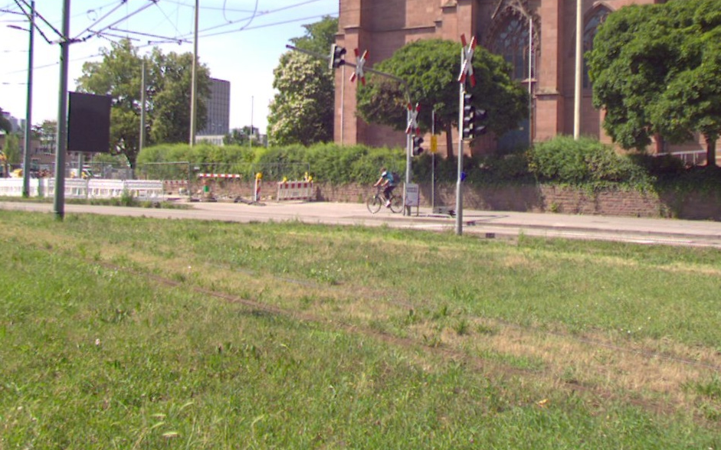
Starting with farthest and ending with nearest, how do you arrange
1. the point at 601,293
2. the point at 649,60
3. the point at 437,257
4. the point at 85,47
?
the point at 649,60 → the point at 85,47 → the point at 437,257 → the point at 601,293

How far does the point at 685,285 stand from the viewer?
11.5m

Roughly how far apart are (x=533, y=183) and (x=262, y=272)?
21795mm

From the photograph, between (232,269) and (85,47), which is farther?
(85,47)

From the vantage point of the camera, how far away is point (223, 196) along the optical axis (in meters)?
45.3

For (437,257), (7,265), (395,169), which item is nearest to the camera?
(7,265)

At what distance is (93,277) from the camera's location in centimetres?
1130

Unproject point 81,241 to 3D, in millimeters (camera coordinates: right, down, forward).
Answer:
(-6628, 368, 18315)

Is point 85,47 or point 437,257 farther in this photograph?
point 85,47

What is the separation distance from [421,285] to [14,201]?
34899mm

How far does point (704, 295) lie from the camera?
1040 centimetres

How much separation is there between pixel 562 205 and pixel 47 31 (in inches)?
797

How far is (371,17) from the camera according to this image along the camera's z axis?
5382cm

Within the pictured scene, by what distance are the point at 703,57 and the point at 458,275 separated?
17686 millimetres

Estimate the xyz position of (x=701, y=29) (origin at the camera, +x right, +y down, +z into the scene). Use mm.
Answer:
(12399, -6909, 27205)

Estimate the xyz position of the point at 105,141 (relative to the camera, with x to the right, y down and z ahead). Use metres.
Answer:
(-13.99, -4.50, 41.73)

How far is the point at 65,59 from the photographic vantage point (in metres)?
22.8

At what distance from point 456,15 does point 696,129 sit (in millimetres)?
21549

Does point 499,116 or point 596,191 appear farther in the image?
point 499,116

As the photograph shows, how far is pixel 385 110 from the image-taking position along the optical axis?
1374 inches

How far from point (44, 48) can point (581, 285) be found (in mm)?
18276

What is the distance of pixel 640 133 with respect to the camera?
27.4 metres

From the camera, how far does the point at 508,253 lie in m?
16.9
